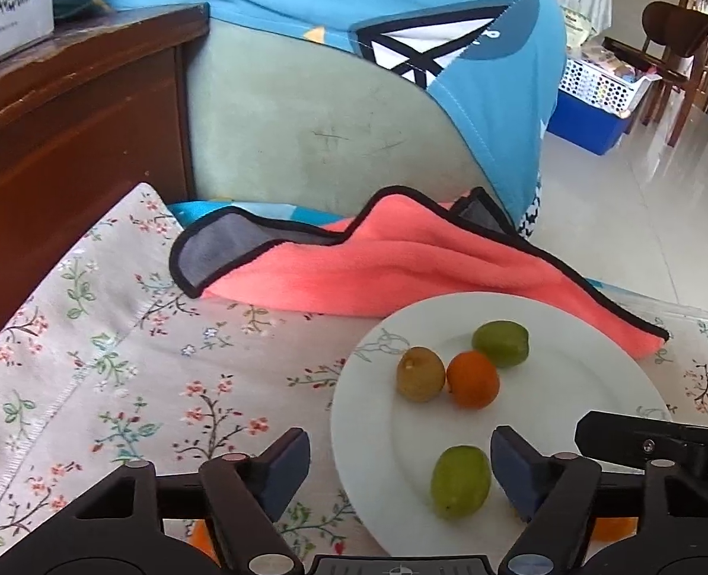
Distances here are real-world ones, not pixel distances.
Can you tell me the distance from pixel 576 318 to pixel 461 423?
0.398ft

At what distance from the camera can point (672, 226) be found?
1161 mm

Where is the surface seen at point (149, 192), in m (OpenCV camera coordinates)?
(-0.166, -0.079, 0.327)

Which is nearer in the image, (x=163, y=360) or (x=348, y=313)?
(x=163, y=360)

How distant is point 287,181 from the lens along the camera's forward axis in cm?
39.7

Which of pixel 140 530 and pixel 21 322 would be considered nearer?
pixel 140 530

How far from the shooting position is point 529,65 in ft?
0.894

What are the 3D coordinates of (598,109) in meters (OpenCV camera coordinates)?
(0.884, -0.692, 1.380)

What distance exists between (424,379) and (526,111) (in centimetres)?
21.4

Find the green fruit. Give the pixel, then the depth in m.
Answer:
(459,482), 0.177 m

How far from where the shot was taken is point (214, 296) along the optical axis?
11.73 inches

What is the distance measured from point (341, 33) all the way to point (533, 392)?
0.943 feet

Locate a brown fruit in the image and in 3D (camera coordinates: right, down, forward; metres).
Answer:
[421,375], at (0.035, 0.046, 0.225)

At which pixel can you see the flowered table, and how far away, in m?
(105,371), 0.245 m

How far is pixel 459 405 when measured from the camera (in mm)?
233

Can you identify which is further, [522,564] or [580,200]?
[580,200]

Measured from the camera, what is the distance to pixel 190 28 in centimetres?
30.7

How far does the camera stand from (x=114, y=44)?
0.235 meters

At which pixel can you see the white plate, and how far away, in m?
(580, 371), 0.254 m

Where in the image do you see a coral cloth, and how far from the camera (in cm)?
(402, 270), 29.2 cm

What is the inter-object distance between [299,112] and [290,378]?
225 mm

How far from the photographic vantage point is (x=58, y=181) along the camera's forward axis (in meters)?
0.247
